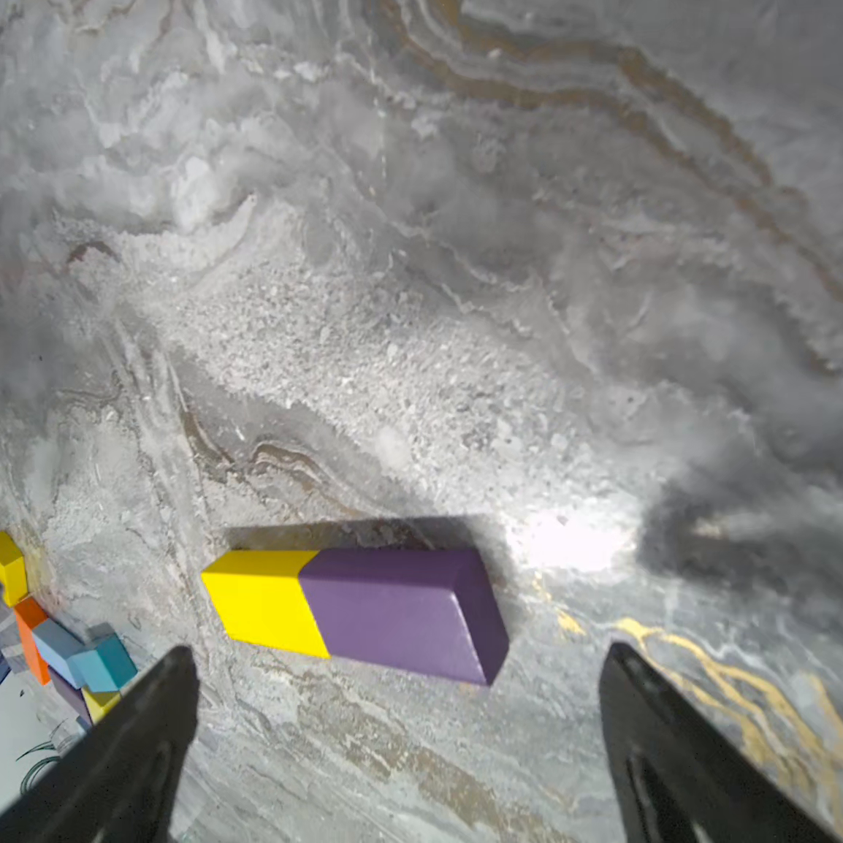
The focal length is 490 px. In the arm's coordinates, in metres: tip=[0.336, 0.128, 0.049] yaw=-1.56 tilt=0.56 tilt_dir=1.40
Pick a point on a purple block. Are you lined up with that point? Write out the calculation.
Purple block: at (403, 607)
Where the gripper would land: (498, 541)
Offset right in the picture ~ -0.019 m
Offset up in the picture ~ -0.018 m
Picture right, in the arm's axes = (cos(yaw), sin(yaw)) = (cos(-1.56), sin(-1.56)) = (0.011, -1.000)
Picture up, in the arm's axes = (-sin(yaw), cos(yaw)) = (1.000, 0.011)
Move = offset right * picture right + offset up * picture up = -0.019 * (0.011, -1.000) + (-0.018) * (1.000, 0.011) = (-0.018, 0.019) m
New position = tip + move = (0.336, 0.128) + (-0.018, 0.019) = (0.318, 0.147) m
Length of the move = sqrt((-0.018)**2 + 0.019**2) = 0.026 m
Lined up (within 0.02 m)? 0.026 >= 0.02, so no
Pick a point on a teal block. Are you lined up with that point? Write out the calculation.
Teal block: at (106, 668)
Where the gripper would land: (498, 541)
Offset right in the picture ~ -0.249 m
Offset up in the picture ~ -0.185 m
Picture right, in the arm's axes = (cos(yaw), sin(yaw)) = (cos(-1.56), sin(-1.56)) = (0.011, -1.000)
Picture up, in the arm's axes = (-sin(yaw), cos(yaw)) = (1.000, 0.011)
Move = offset right * picture right + offset up * picture up = -0.249 * (0.011, -1.000) + (-0.185) * (1.000, 0.011) = (-0.188, 0.247) m
New position = tip + move = (0.336, 0.128) + (-0.188, 0.247) = (0.148, 0.375) m
Length of the move = sqrt((-0.188)**2 + 0.247**2) = 0.310 m
Lined up (within 0.02 m)? 0.310 >= 0.02, so no
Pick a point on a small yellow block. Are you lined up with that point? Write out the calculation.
Small yellow block: at (4, 555)
Where the gripper would land: (498, 541)
Offset right in the picture ~ -0.389 m
Offset up in the picture ~ -0.164 m
Picture right, in the arm's axes = (cos(yaw), sin(yaw)) = (cos(-1.56), sin(-1.56)) = (0.011, -1.000)
Picture up, in the arm's axes = (-sin(yaw), cos(yaw)) = (1.000, 0.011)
Move = offset right * picture right + offset up * picture up = -0.389 * (0.011, -1.000) + (-0.164) * (1.000, 0.011) = (-0.168, 0.387) m
New position = tip + move = (0.336, 0.128) + (-0.168, 0.387) = (0.168, 0.515) m
Length of the move = sqrt((-0.168)**2 + 0.387**2) = 0.422 m
Lined up (within 0.02 m)? 0.422 >= 0.02, so no
